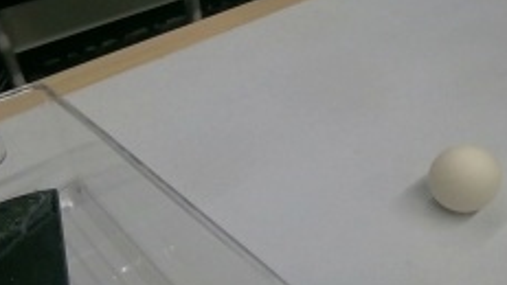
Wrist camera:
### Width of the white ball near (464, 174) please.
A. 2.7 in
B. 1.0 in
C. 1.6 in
C.

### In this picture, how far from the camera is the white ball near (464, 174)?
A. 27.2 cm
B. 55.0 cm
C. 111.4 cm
A.

